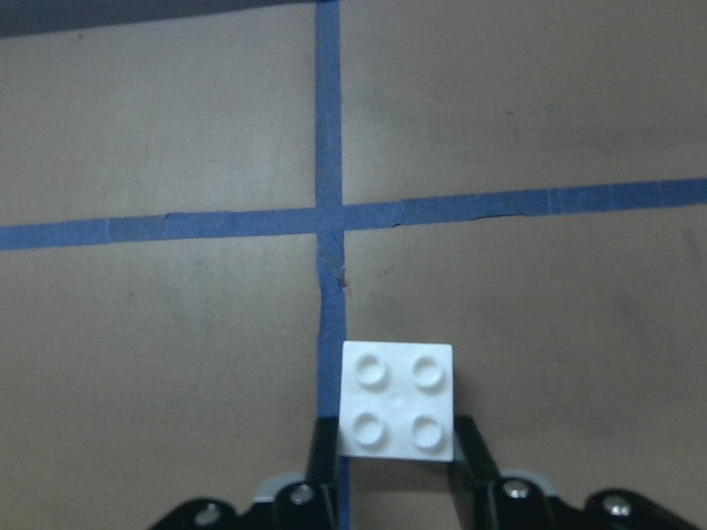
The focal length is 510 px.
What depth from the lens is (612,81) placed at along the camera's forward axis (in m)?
0.188

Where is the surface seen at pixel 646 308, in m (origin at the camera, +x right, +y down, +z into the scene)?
(0.092, 0.014, 0.163)

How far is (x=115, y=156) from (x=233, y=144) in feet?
0.159

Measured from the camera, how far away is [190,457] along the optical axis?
16.6 cm

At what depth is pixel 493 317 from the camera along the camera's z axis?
0.551ft

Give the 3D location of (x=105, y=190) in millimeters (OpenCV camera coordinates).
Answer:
(-97, -29, 200)

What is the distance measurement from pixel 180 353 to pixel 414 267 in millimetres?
86

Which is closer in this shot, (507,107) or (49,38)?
(507,107)

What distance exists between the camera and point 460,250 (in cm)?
17.6

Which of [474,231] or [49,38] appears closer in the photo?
[474,231]

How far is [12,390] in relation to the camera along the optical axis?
180mm

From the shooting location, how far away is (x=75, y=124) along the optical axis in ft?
0.693

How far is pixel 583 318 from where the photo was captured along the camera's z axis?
0.540ft

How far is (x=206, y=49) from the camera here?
0.705ft

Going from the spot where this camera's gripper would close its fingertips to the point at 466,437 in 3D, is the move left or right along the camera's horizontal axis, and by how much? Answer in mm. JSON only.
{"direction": "right", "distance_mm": 19}

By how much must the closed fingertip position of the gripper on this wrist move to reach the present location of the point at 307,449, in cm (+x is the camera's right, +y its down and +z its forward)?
(-2.7, 0.1, 0.2)

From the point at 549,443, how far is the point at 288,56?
0.562ft

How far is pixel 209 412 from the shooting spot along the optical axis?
0.557ft

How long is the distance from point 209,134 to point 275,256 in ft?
0.195

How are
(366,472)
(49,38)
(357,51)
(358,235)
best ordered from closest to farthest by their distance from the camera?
1. (366,472)
2. (358,235)
3. (357,51)
4. (49,38)

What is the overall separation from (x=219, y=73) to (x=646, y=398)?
0.639 ft

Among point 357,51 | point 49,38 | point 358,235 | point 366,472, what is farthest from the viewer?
point 49,38

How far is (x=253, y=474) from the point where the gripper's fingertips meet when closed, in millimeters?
45

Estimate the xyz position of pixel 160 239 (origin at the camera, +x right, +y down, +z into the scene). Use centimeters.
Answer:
(-7.2, -1.0, 19.1)

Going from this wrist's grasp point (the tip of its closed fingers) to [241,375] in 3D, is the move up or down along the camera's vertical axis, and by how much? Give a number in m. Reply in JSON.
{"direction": "up", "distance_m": 0.020}

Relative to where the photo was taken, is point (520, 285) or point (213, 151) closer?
point (520, 285)

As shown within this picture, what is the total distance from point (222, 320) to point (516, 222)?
4.21 inches
